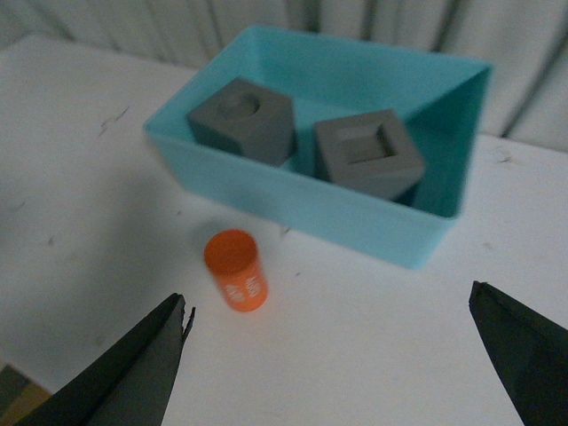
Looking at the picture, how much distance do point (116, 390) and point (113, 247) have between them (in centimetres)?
38.4

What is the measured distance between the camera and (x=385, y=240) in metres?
0.33

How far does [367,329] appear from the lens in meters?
0.33

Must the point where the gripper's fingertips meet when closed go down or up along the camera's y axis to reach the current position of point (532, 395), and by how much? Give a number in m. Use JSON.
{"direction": "down", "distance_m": 0.018}

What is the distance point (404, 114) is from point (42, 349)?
498 mm

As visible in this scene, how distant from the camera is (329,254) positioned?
15.00 inches

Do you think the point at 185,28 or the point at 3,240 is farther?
the point at 185,28

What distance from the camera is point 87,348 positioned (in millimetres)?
343

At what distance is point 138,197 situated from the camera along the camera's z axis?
45.5 centimetres

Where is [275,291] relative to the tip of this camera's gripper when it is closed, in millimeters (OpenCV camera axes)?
(-17, 53, 261)

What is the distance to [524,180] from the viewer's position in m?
0.42

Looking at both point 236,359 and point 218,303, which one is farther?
point 218,303

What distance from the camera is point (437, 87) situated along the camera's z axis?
42.3 centimetres

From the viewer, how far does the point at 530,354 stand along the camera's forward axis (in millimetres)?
78

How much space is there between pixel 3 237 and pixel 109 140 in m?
0.19

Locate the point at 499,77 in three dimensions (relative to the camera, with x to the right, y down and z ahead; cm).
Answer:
(24.6, -16.0, 40.2)

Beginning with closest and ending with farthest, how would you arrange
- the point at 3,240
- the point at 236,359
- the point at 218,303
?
the point at 236,359
the point at 218,303
the point at 3,240

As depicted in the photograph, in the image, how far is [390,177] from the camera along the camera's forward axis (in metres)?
0.34

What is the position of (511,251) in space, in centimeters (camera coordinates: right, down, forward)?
(23.7, 3.6, 36.6)

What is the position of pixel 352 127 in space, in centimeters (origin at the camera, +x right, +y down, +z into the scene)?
(7.2, -9.5, 37.4)

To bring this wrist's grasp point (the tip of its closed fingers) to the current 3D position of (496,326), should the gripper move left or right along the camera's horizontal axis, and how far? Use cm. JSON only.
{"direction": "right", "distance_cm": 4.6}

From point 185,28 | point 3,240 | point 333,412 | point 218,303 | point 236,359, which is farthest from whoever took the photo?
point 185,28

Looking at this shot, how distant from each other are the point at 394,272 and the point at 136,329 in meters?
0.32

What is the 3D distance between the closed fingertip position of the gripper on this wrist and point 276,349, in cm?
24.9

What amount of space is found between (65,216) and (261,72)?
0.33 m

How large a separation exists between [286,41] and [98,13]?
1.265 feet

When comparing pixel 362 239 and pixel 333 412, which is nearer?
pixel 333 412
